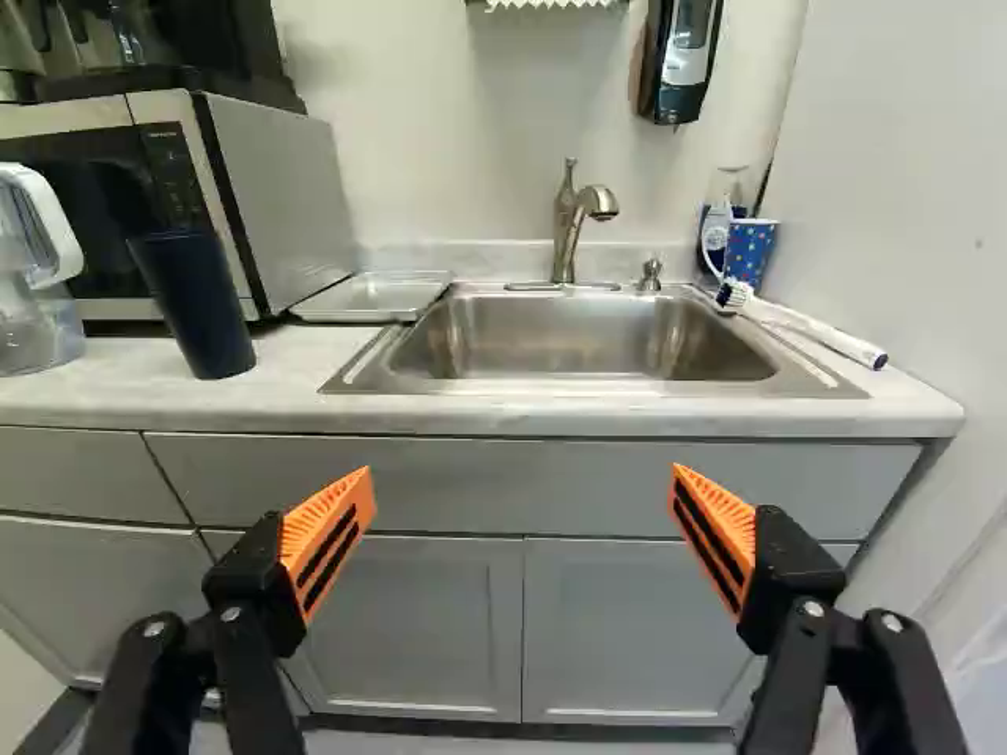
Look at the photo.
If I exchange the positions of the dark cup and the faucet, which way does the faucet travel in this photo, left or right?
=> Left
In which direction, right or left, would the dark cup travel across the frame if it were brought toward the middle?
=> Right
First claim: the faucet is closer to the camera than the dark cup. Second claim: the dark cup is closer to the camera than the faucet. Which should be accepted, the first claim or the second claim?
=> The second claim
